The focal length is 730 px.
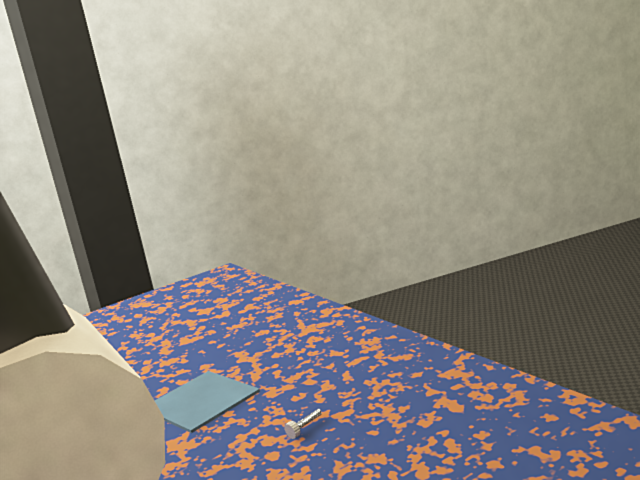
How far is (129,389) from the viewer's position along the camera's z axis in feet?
0.991

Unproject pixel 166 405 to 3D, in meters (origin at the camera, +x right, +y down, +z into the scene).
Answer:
(-0.127, 0.137, 0.602)

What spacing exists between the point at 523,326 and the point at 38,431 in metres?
2.580

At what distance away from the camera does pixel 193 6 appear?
274.1 centimetres

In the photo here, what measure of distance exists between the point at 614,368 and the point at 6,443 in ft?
7.571

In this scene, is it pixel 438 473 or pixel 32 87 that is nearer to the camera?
pixel 438 473

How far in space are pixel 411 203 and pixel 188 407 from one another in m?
2.694

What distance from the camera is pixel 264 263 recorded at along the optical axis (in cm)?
305.5

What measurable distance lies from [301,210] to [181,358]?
2.376m

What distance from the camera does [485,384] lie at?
55.2 centimetres

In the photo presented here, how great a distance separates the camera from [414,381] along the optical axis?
0.575m

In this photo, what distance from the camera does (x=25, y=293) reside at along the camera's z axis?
0.299 meters

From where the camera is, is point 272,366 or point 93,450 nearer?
point 93,450

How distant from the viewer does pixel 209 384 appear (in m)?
0.626

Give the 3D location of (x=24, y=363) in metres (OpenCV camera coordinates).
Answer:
(-0.113, 0.047, 0.279)

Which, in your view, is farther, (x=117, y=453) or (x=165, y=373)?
(x=165, y=373)

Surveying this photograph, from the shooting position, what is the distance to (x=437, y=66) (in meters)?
3.119

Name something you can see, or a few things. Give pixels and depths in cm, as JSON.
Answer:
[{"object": "bolt", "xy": [295, 427], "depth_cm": 52.1}]
